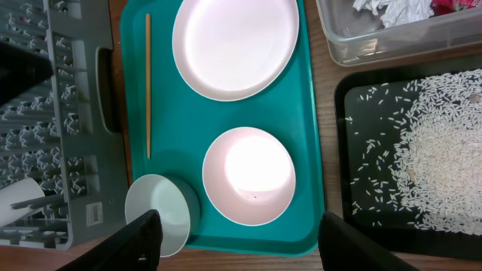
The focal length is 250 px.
What 3D move in camera directions (left/right, up/down, forward/back) takes the pink bowl seen at (248, 168) to the position of the tray seen at (191, 117)?
[1] right 0.087 m, down 0.073 m, forward 0.043 m [2] left 0.087 m, up 0.073 m, forward 0.043 m [3] left 0.087 m, down 0.073 m, forward 0.043 m [4] right 0.087 m, up 0.073 m, forward 0.043 m
2

width of the pink bowl seen at (248, 168) more than 0.07 m?
[1] No [2] Yes
2

